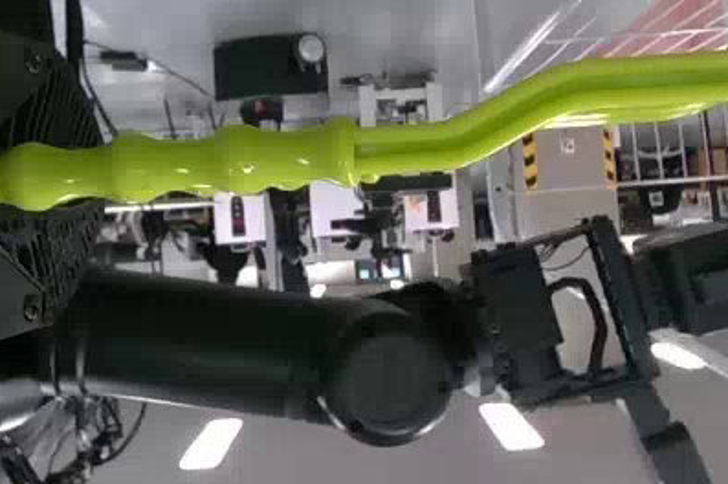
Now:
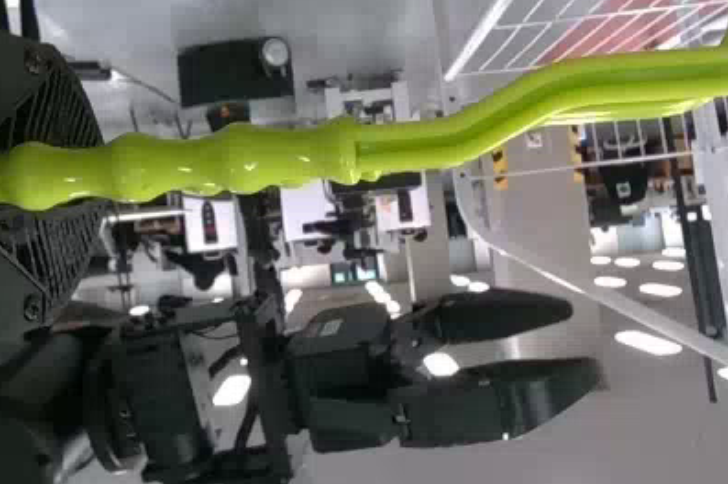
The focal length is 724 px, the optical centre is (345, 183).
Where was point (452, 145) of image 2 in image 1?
moved
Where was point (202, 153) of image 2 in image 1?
moved
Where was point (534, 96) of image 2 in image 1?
moved
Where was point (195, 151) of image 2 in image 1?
moved
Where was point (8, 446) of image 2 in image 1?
moved
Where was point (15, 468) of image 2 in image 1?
moved
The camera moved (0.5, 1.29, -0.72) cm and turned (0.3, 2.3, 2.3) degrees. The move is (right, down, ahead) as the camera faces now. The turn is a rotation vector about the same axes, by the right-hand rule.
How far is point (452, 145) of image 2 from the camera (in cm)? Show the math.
Same point in image 1: it moved, so can't triangulate
Depth ≈ 17.3 cm
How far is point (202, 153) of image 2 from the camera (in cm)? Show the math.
Same point in image 1: it moved, so can't triangulate
Depth ≈ 15.6 cm
